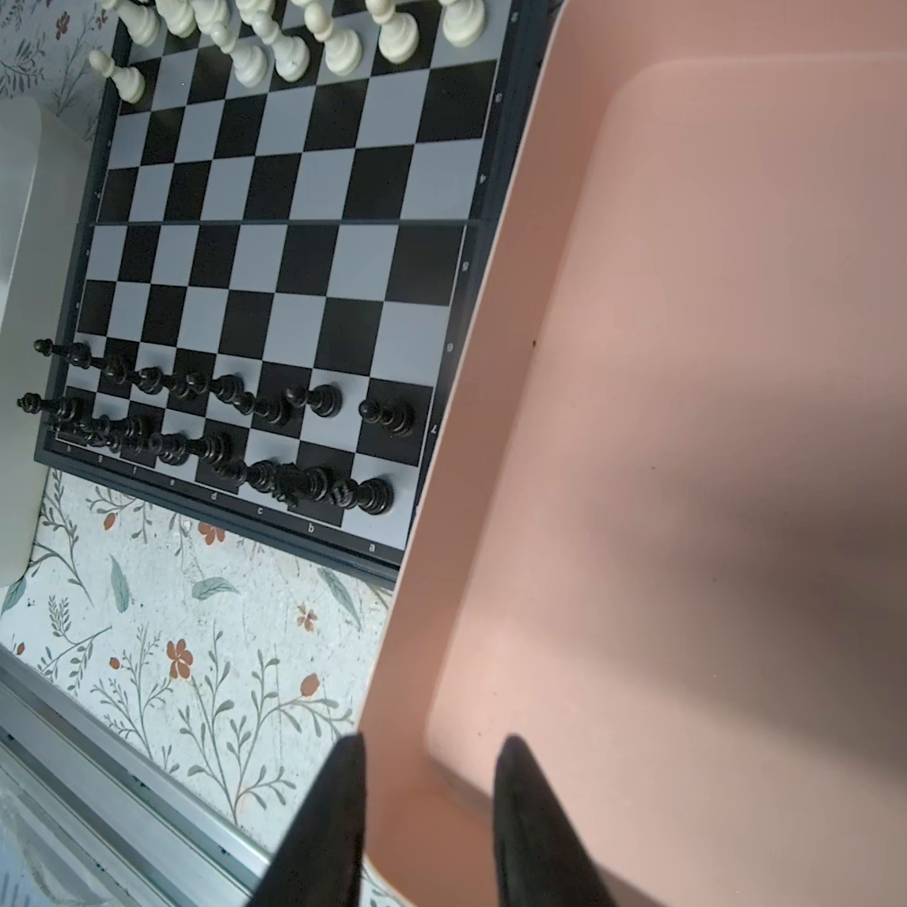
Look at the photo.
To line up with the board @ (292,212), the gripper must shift left.
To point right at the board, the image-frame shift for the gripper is up.
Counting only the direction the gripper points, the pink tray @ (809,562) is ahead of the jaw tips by 6 cm.
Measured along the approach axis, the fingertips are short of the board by 18 cm.
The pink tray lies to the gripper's right.
